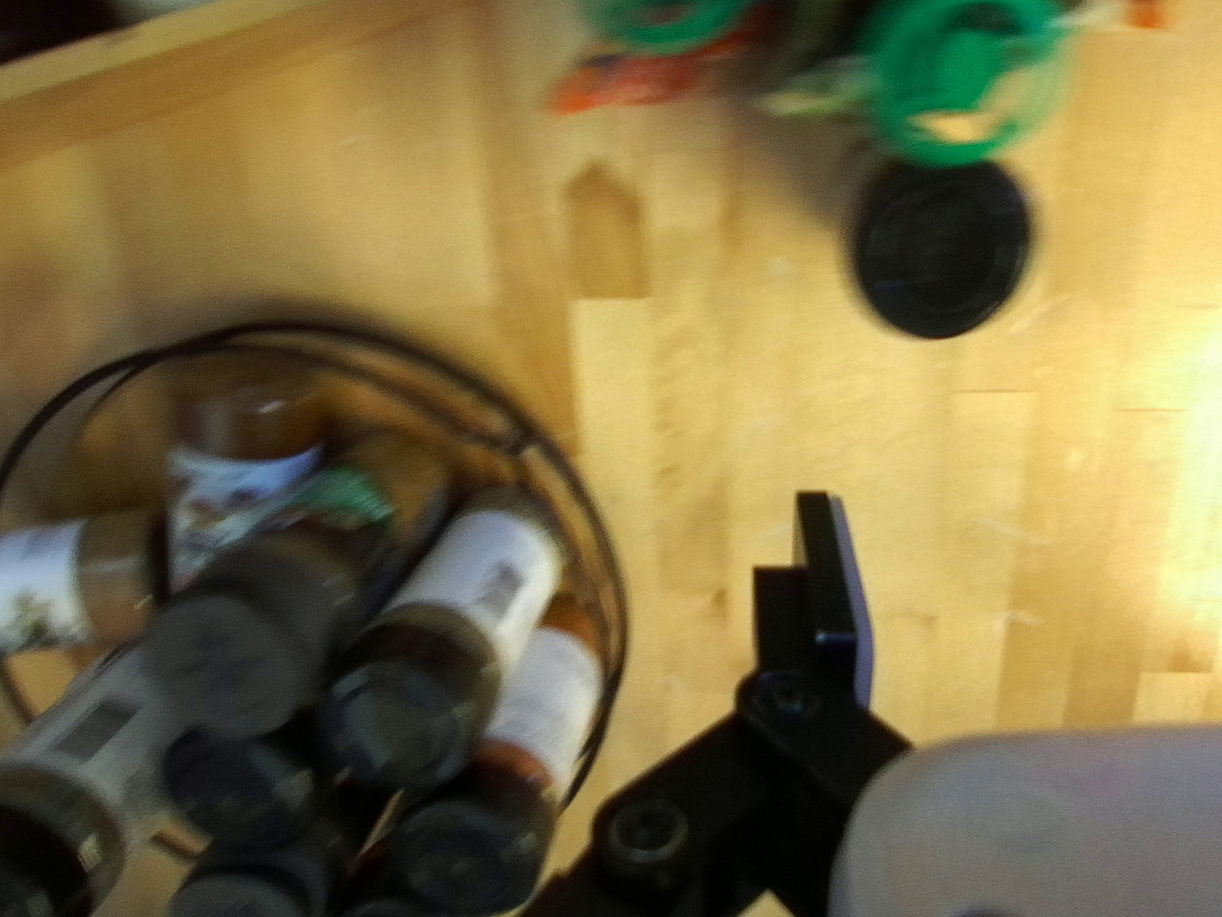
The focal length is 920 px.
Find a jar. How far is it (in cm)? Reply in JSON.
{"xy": [940, 249], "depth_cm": 21.3}
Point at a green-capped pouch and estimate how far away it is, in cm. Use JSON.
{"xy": [962, 61], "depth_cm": 15.1}
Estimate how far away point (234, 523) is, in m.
0.297
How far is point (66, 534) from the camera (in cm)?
31.4
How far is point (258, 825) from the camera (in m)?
0.259
